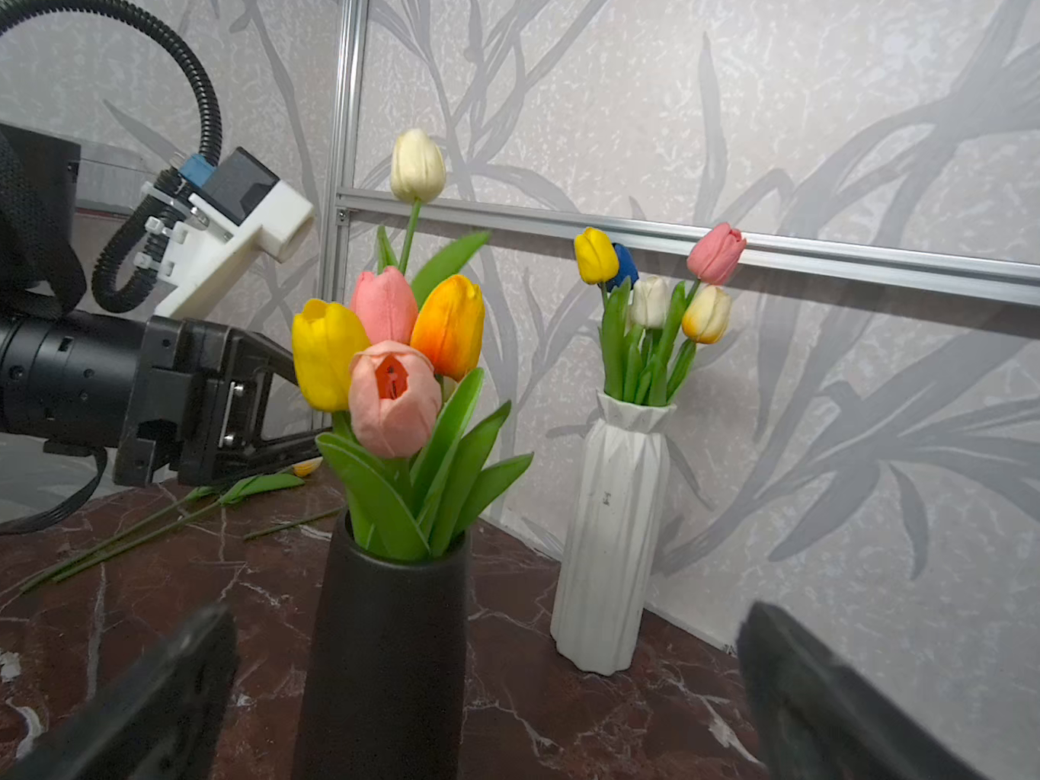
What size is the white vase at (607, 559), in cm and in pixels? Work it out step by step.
Actual size ≈ 24.0 cm
Opposite edges: (586, 670), (637, 405)
Size in pixels = √((637 − 586)² + (670 − 405)²) = 270 px
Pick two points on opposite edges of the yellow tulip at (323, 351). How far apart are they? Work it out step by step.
Actual size ≈ 4.0 cm
Opposite edges: (307, 400), (340, 305)
Size in pixels = √((340 − 307)² + (400 − 305)²) = 101 px
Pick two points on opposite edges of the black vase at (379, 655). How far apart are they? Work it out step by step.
Actual size ≈ 7.8 cm
Opposite edges: (310, 648), (465, 665)
Size in pixels = √((465 − 310)² + (665 − 648)²) = 156 px
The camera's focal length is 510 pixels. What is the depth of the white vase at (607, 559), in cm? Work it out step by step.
Distance from the camera = focal length × actual size ÷ size in pixels = 510 × 24.0 ÷ 270 = 45.3 cm
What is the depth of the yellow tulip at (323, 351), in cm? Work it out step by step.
Distance from the camera = focal length × actual size ÷ size in pixels = 510 × 4.0 ÷ 101 = 20.2 cm
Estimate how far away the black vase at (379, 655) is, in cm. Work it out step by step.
Distance from the camera = focal length × actual size ÷ size in pixels = 510 × 7.8 ÷ 156 = 25.5 cm
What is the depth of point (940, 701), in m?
0.464
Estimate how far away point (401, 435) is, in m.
0.186
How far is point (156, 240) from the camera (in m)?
0.239
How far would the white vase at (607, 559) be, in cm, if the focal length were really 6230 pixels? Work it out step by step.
Distance from the camera = focal length × actual size ÷ size in pixels = 6230 × 24.0 ÷ 270 = 553.8 cm
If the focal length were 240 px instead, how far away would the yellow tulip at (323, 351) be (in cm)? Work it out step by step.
Distance from the camera = focal length × actual size ÷ size in pixels = 240 × 4.0 ÷ 101 = 9.5 cm
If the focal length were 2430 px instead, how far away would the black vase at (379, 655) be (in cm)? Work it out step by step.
Distance from the camera = focal length × actual size ÷ size in pixels = 2430 × 7.8 ÷ 156 = 121.5 cm
